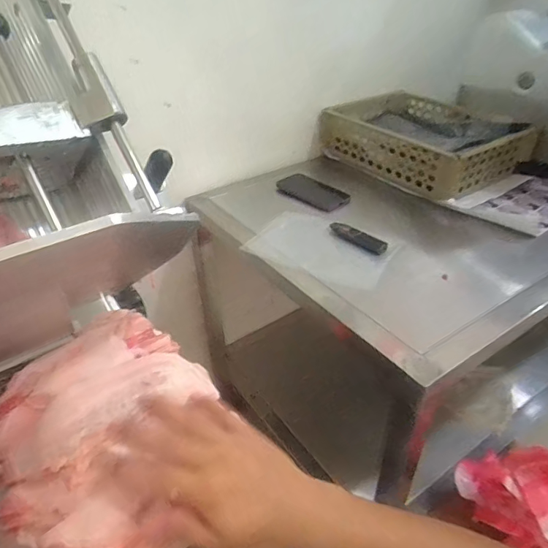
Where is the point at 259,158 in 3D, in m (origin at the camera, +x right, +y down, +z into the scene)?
(-0.040, -0.313, 1.206)

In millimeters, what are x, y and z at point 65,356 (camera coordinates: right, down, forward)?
(-215, 85, 444)

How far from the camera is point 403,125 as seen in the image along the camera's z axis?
1.171 m

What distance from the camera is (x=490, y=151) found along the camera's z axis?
38.48 inches

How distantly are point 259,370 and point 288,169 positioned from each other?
570 millimetres

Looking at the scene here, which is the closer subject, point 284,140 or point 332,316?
point 332,316

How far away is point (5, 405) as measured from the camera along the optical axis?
1.353 ft

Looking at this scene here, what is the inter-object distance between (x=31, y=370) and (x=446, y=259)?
132.2 cm

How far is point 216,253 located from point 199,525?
795 mm

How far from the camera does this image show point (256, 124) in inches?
44.56

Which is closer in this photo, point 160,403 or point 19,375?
point 160,403

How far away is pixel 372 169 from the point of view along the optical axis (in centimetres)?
106.4

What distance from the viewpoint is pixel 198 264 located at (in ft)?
3.690

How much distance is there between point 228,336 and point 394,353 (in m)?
0.696

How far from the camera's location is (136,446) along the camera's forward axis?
36.0 centimetres

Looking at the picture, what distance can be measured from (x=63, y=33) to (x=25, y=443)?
1.325 feet

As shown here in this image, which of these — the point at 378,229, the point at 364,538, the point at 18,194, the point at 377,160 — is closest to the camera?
the point at 364,538

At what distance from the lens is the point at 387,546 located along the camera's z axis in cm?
34.7

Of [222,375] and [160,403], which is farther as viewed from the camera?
[222,375]

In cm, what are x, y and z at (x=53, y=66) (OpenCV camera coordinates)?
(-23.3, -22.0, 46.1)

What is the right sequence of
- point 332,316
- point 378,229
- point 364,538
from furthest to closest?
point 378,229 > point 332,316 > point 364,538

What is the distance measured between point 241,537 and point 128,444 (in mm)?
117

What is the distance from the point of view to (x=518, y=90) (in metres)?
1.124
